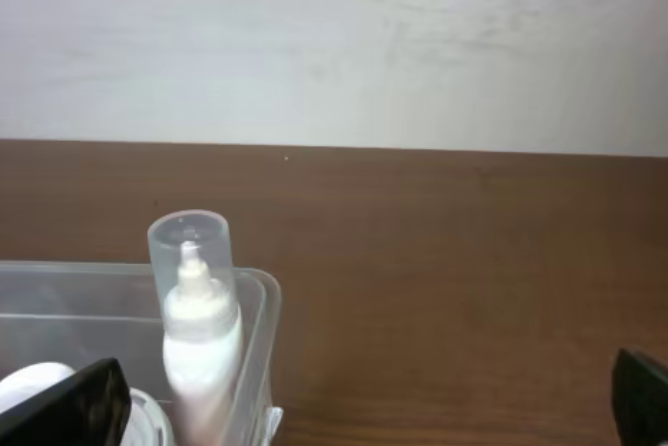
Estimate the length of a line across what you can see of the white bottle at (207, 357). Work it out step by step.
Actual span ≈ 3.0 cm
Edge pixels: (164, 357), (241, 357)
Span in the image = 241 − 164 = 77 px
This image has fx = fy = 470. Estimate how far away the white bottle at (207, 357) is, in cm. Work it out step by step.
Depth = focal length × actual span ÷ span in the image = 470 × 3.0 ÷ 77 = 18.3 cm
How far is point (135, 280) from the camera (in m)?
0.235
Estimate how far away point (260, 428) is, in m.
0.212
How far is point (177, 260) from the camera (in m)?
0.172
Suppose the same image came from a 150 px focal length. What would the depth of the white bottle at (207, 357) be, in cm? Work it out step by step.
Depth = focal length × actual span ÷ span in the image = 150 × 3.0 ÷ 77 = 5.8 cm
